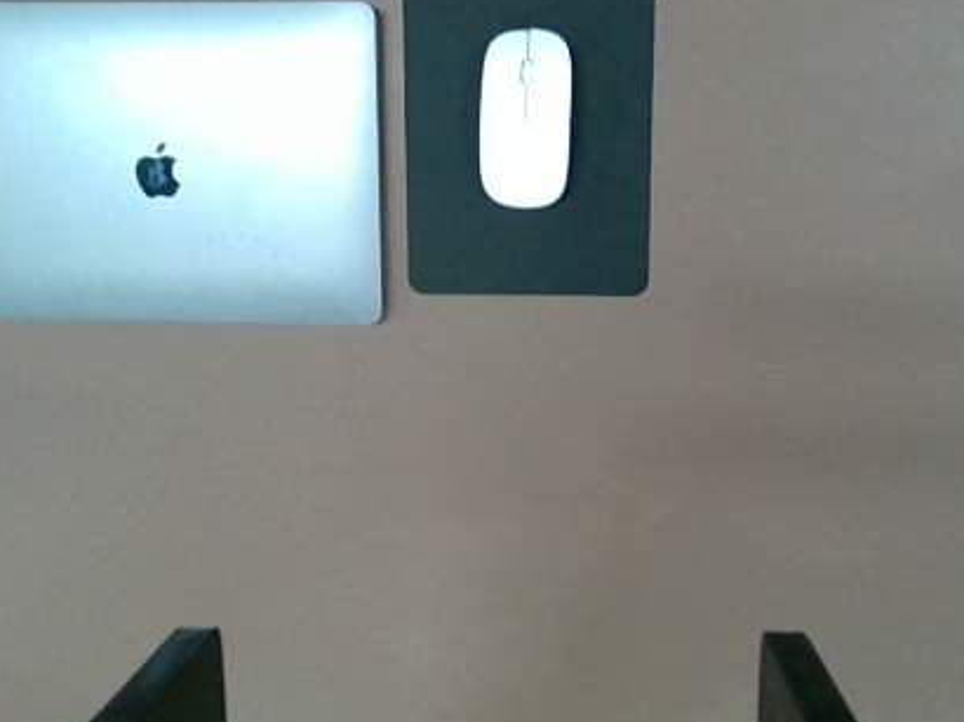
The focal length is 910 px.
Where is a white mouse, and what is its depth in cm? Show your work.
Location: (530, 121)
Opposite edges: (521, 208), (530, 30)
Span in the image = √((530 - 521)² + (208 - 30)²) = 178 px
True span ≈ 11.4 cm
Depth = focal length · true span / span in the image = 910 · 11.4 / 178 = 58.3 cm
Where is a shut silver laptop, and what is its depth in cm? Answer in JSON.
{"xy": [154, 161], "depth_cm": 61.1}
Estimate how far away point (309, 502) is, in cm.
66.0
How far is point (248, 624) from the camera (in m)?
0.68
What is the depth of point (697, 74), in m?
0.60
